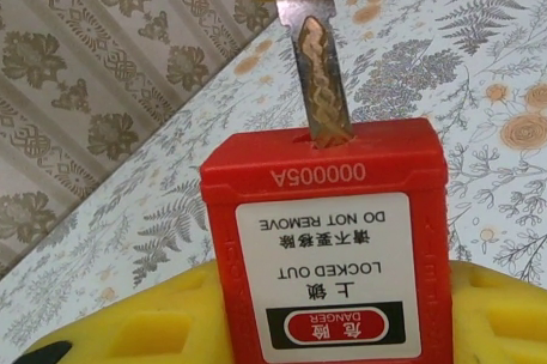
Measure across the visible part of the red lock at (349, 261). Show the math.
Real size ≈ 3.7 cm
Opposite edges: (219, 269), (446, 256)
Size in the image = √((446 − 219)² + (269 − 256)²) = 227 px
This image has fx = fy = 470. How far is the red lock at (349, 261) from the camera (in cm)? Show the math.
Depth = focal length × real size / size in the image = 470 × 3.7 / 227 = 7.7 cm
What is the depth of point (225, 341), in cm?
7.2
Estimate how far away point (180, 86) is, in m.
0.685
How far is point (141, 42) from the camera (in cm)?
63.4
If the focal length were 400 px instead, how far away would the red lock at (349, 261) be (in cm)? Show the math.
Depth = focal length × real size / size in the image = 400 × 3.7 / 227 = 6.5 cm
